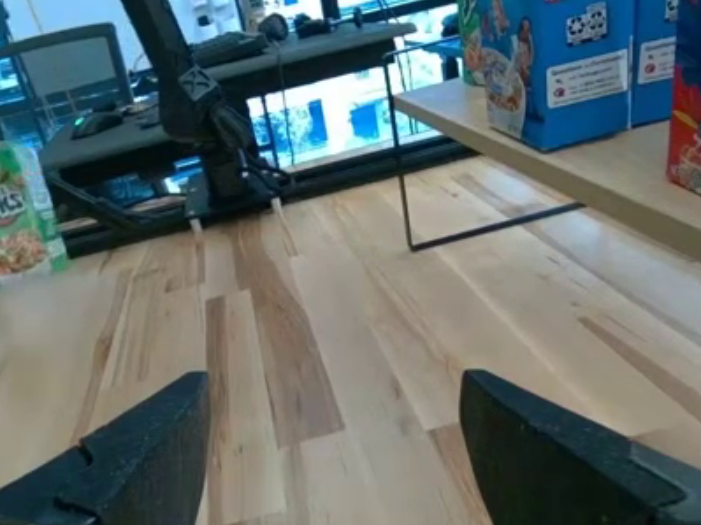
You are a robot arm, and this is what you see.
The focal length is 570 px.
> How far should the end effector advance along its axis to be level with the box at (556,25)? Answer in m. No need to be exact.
0.18
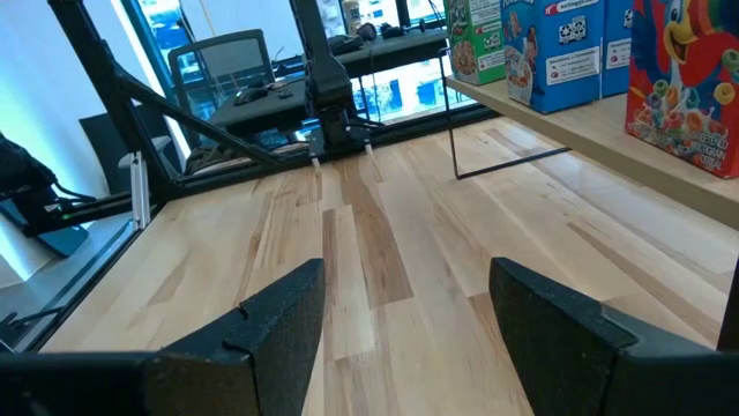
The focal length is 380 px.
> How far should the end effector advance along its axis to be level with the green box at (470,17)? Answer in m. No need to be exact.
0.31
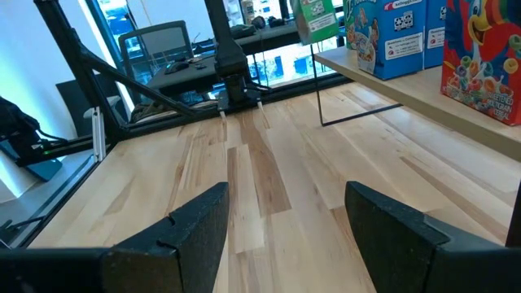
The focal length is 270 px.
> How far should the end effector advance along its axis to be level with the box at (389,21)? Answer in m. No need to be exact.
0.18
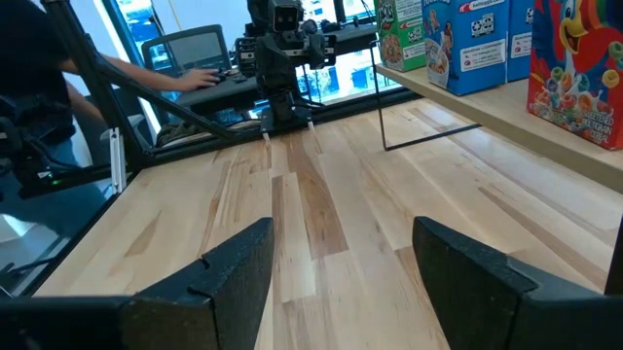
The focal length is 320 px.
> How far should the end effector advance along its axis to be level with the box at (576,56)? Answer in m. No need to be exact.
0.08
